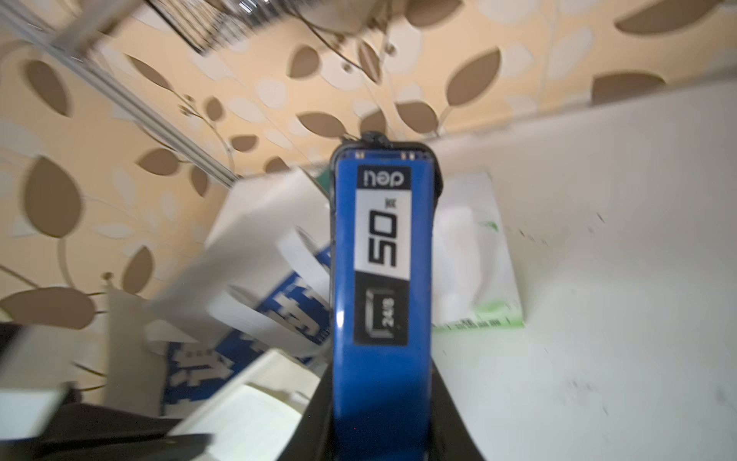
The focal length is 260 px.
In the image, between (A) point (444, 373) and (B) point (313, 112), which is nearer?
(A) point (444, 373)

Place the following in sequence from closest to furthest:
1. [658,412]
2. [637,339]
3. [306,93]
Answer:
[658,412]
[637,339]
[306,93]

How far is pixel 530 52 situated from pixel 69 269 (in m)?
0.98

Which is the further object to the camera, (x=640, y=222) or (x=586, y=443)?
(x=640, y=222)

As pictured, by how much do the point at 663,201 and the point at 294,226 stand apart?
46.6 centimetres

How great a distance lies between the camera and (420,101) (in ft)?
1.70

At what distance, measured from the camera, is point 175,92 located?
1.965 feet

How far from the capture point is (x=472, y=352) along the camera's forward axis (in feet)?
1.13

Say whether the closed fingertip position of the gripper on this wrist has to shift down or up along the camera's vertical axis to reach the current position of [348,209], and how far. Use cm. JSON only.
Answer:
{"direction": "up", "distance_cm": 5.4}

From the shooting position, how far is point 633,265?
316 mm

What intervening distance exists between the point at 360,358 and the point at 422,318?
0.02 metres

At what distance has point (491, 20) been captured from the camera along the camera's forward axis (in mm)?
393

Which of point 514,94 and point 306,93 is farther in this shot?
point 306,93

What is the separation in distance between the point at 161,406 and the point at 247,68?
0.54m

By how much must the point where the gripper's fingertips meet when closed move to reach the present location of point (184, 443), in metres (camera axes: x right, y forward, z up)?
(-0.134, 0.084, -0.091)

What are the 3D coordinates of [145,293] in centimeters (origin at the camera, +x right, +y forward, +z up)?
(-59.6, 66.8, -16.5)

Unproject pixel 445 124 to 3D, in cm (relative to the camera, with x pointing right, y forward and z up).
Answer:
(15.1, 55.3, 20.2)

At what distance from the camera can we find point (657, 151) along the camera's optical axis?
364 mm

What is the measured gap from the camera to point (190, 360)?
31.1cm

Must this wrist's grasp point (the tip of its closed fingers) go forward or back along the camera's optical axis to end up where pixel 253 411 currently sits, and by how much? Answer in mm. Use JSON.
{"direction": "forward", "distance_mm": 100}

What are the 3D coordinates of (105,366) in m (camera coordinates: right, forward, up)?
(-0.256, 0.245, -0.125)

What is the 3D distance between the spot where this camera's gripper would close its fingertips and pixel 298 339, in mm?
264

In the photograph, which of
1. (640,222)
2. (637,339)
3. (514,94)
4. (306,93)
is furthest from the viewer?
(306,93)

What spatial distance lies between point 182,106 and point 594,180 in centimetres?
86.3

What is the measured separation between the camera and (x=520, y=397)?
0.30 m

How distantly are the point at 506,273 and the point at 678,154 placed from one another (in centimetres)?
32.7

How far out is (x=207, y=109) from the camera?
24.67 inches
